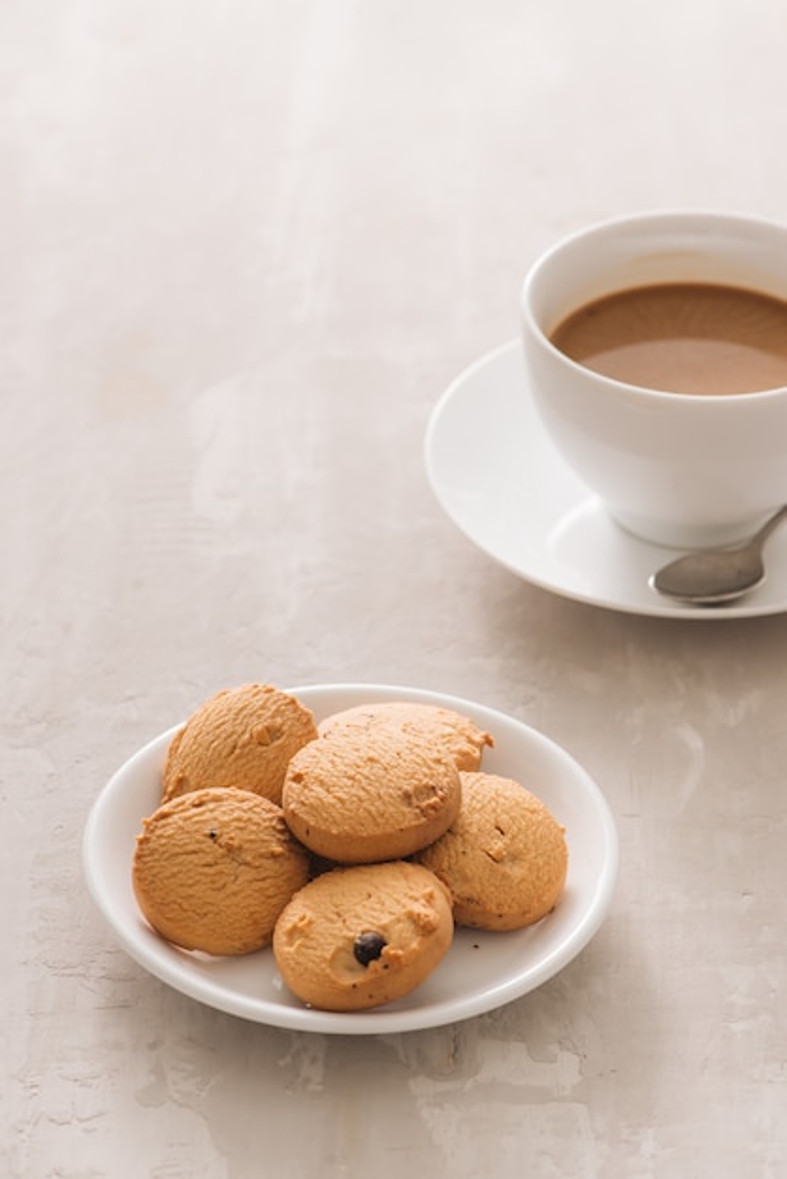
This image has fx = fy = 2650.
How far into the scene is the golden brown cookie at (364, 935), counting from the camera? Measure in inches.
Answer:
29.4 in
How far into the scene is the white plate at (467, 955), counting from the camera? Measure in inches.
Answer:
30.6 in
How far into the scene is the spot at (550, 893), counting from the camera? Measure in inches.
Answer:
30.8 in
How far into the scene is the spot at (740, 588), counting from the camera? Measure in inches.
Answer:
36.4 in
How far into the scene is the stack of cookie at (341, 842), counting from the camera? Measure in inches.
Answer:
30.2 in
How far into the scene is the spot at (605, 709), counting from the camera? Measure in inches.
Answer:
35.6 in
